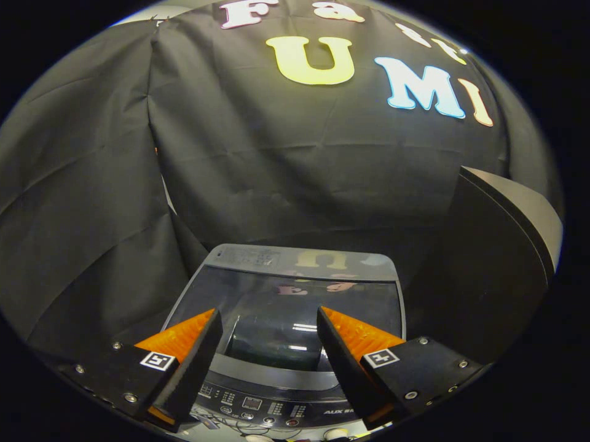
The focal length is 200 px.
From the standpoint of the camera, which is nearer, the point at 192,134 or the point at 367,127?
the point at 192,134

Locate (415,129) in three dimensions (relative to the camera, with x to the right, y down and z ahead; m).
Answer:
(0.480, -0.408, 0.604)

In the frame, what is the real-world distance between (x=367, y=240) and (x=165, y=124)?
927 mm

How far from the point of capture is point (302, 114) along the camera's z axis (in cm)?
60.5

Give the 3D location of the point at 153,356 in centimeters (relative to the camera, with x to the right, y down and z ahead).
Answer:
(-6.3, 7.2, 5.4)

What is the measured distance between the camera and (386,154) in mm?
661

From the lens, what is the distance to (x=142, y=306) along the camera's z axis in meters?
0.492

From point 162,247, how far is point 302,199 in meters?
0.542

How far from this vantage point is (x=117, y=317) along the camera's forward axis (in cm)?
40.0

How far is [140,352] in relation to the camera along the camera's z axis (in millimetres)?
53

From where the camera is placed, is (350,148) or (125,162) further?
(350,148)

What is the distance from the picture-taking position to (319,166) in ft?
2.235

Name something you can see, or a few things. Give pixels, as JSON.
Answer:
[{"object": "washing machine lid", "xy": [297, 294]}, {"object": "booth wall", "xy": [76, 202]}, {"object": "control panel", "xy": [267, 402]}]

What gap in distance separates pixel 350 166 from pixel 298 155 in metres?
0.191

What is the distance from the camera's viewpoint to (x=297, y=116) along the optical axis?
60.5 cm

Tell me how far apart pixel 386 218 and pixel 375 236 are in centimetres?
9.8

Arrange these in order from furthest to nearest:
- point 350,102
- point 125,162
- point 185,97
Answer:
point 350,102
point 185,97
point 125,162

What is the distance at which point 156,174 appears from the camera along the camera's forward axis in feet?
1.805
